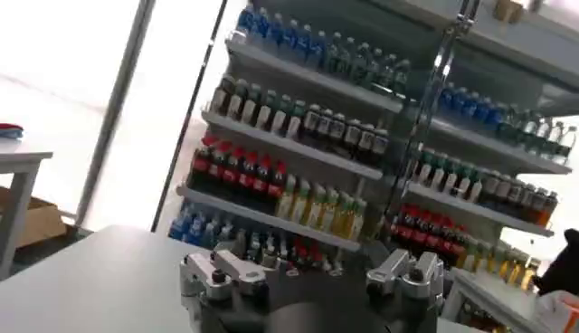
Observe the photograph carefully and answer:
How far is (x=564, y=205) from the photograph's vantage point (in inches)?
77.31

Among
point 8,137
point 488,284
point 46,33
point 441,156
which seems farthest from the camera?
point 46,33

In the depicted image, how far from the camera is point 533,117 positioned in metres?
1.569

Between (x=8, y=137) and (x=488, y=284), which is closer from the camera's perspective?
(x=8, y=137)

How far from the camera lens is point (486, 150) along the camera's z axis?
1551 millimetres

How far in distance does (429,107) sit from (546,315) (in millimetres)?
850

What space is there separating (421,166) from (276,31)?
0.965m

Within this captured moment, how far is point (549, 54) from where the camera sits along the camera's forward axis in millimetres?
1339

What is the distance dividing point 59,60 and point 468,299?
108.28 inches

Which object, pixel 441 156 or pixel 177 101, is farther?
pixel 177 101

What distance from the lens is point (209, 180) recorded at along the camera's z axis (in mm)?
1368

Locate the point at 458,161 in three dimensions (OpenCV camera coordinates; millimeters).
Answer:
(853, -46, 1509)

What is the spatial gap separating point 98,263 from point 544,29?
1806 millimetres

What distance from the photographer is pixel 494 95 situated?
1632mm

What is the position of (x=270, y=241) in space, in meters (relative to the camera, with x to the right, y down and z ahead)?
(-0.096, 0.350, 1.482)

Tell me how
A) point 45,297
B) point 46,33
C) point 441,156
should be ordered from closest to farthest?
point 45,297 → point 441,156 → point 46,33

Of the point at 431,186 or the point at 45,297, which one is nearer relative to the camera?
the point at 45,297

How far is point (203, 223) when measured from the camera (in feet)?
4.629

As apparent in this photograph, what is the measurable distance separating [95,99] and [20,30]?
0.591 metres

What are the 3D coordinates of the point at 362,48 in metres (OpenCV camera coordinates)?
(0.353, -0.599, 1.461)

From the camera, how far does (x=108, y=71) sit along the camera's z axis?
1.890 m

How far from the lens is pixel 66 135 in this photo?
6.224ft

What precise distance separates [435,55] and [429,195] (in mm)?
648
